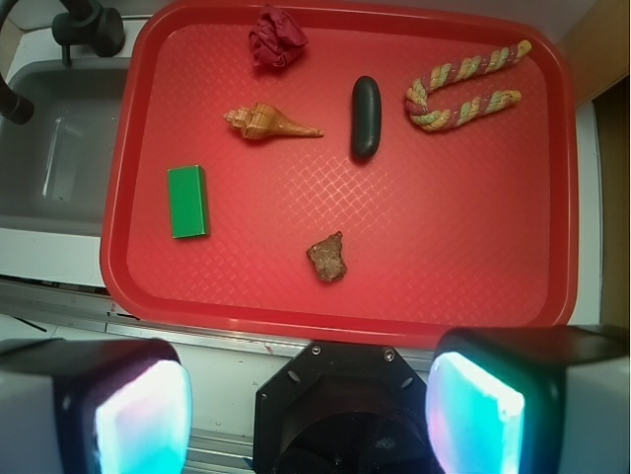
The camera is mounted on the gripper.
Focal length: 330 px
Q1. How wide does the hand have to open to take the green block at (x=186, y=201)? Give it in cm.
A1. approx. 3.5 cm

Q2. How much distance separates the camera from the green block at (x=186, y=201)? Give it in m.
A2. approx. 0.300 m

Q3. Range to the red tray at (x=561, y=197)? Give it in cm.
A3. approx. 28.5 cm

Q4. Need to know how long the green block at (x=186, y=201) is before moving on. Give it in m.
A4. approx. 0.066 m

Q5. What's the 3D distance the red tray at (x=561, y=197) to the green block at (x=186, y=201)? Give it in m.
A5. approx. 0.348 m

